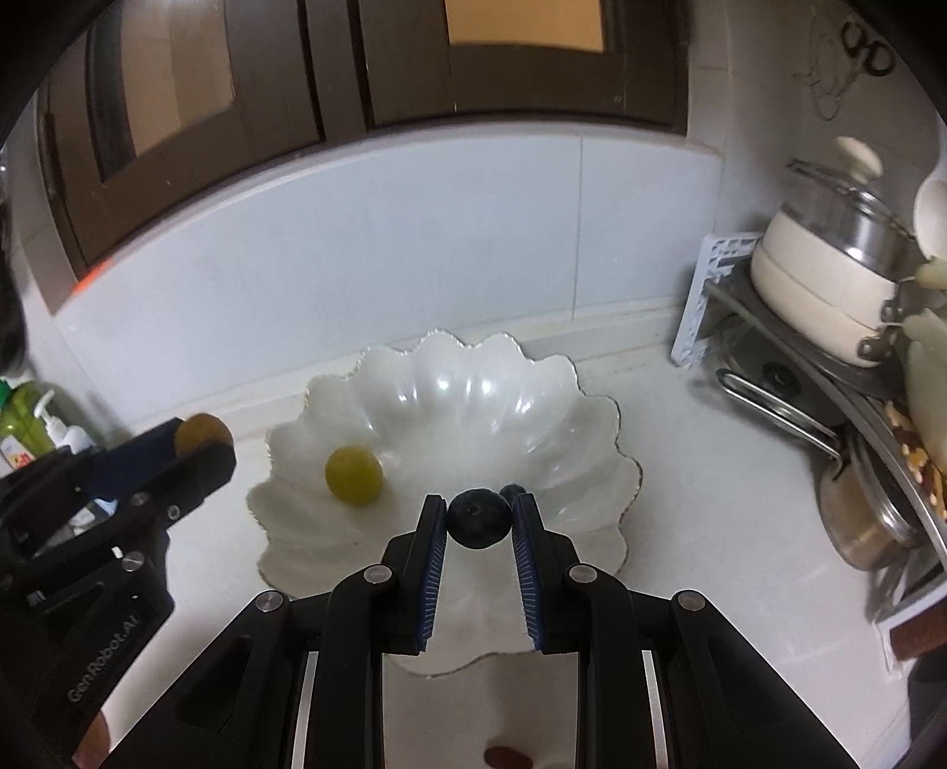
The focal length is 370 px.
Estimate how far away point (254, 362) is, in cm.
31.8
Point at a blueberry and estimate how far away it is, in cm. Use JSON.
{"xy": [478, 513], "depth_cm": 11.4}
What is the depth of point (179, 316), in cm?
25.3
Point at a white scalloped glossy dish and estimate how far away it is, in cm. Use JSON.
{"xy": [451, 417], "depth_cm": 34.0}
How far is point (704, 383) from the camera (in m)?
0.366
